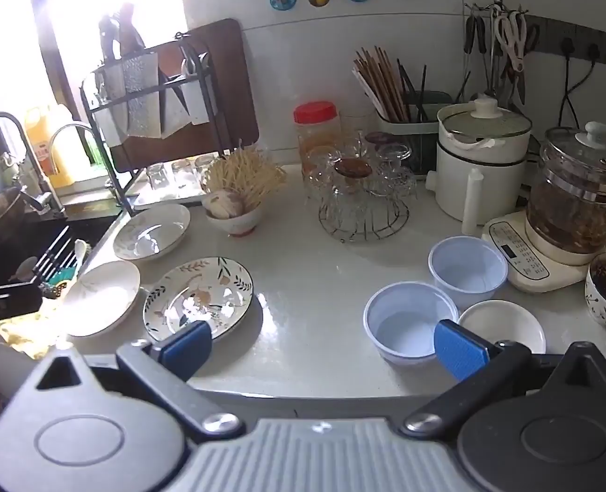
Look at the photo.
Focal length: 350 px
> Which has the larger distance to the camera, the small white dish @ (503, 330) or the white pot @ (482, 157)?
white pot
> The surface at (221, 181) or the surface at (335, 354), which one's closer?
surface at (335, 354)
> Depth of the surface at (574, 279) from the viewer, in meters? Just the number.
0.404
> Range to the floral plate @ (199, 299), in meters? Just the number.
0.538
> Distance of the surface at (591, 167) from the lens, in meters? Just the number.
0.329
> Looking at this photo, what's the depth of the surface at (412, 330), in meters? Just the number.
0.445
> Checking: how far is the surface at (496, 128) from my camera right now, in meters? Just the number.
0.470
